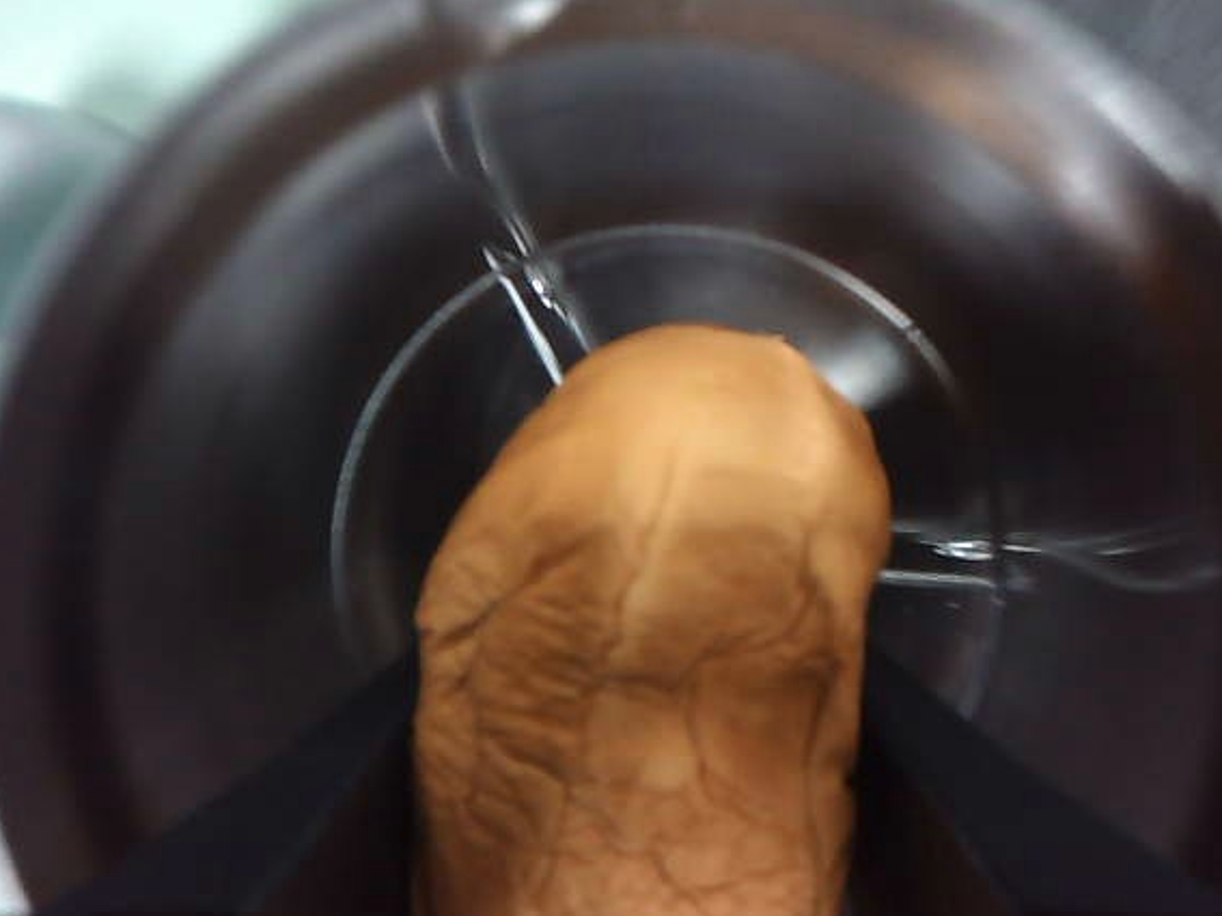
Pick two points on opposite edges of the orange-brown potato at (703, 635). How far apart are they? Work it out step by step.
Physical span: about 4.6 cm
Edge pixels: (419, 635), (863, 635)
Span in the image = 863 - 419 = 444 px
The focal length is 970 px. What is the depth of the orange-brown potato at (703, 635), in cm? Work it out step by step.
Depth = focal length * physical span / span in the image = 970 * 4.6 / 444 = 10.0 cm
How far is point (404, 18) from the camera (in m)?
0.131
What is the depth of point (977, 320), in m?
0.149
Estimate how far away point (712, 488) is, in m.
0.095
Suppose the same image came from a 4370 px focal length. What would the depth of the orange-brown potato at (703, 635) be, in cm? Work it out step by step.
Depth = focal length * physical span / span in the image = 4370 * 4.6 / 444 = 45.3 cm
